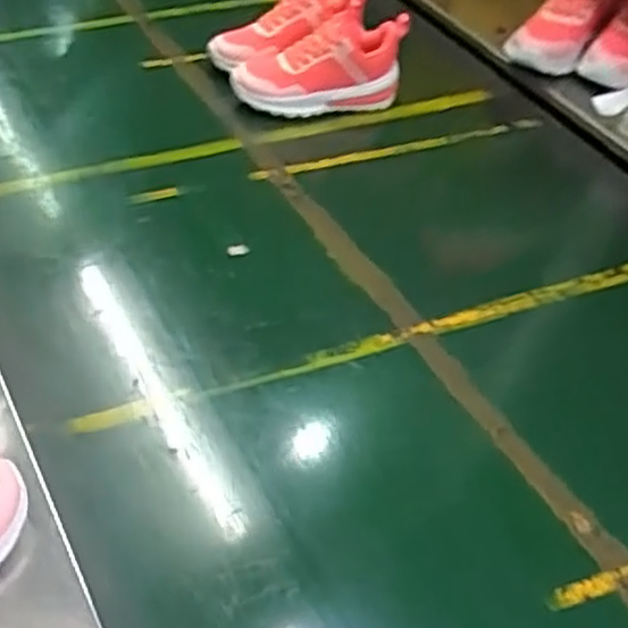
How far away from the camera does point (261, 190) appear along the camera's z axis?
0.919 metres

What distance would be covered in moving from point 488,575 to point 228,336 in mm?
307

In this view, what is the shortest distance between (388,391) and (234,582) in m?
0.238

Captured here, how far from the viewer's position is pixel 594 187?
122.4 cm

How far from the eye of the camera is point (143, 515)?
1.951ft

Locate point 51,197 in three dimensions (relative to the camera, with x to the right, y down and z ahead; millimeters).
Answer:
(-284, -125, 850)

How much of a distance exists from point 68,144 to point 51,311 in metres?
0.314

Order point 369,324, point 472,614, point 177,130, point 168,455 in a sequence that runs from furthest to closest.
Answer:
point 177,130 → point 369,324 → point 168,455 → point 472,614

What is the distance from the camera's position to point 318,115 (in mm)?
1030

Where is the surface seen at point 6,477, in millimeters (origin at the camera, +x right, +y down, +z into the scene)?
(-210, 111, 508)

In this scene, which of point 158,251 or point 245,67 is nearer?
point 158,251

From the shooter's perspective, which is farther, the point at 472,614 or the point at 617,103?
the point at 617,103

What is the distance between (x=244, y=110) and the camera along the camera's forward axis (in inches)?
41.24

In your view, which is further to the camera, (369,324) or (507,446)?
(369,324)

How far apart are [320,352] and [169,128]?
15.69 inches

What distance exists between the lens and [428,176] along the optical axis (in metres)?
1.285

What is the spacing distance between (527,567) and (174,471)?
27.8 cm

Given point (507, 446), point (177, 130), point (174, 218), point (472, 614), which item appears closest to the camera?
point (472, 614)

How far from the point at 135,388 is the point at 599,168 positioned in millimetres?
788

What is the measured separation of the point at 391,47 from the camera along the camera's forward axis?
1025 mm

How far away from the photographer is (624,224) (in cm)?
122.7

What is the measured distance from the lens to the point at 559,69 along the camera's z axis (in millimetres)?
1132

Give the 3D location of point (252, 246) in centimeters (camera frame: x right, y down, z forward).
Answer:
(-6.8, -6.6, 85.1)
